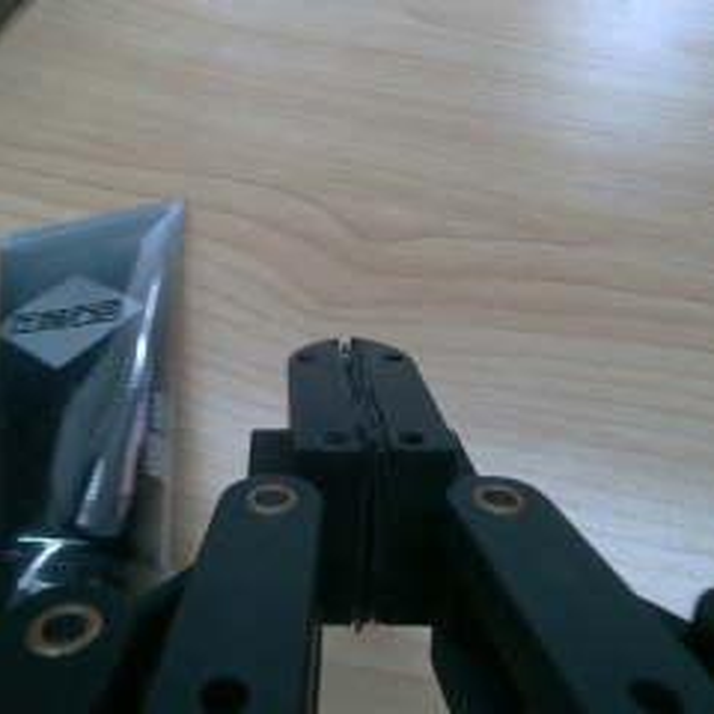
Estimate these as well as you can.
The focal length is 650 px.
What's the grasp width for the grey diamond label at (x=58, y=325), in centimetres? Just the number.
2.7
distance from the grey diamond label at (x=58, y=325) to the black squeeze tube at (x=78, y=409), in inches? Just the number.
1.1
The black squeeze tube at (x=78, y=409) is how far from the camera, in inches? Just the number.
6.0
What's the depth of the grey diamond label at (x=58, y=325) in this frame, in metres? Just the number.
0.170
